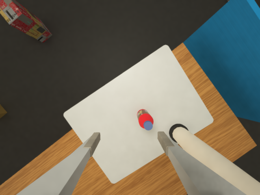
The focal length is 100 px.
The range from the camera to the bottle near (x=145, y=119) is 37.3 cm.
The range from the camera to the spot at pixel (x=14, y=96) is 123.6 cm.
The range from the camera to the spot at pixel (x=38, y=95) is 123.5 cm.
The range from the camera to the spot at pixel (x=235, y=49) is 46.8 cm.
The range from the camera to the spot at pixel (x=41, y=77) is 122.0 cm.
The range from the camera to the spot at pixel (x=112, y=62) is 120.4 cm.
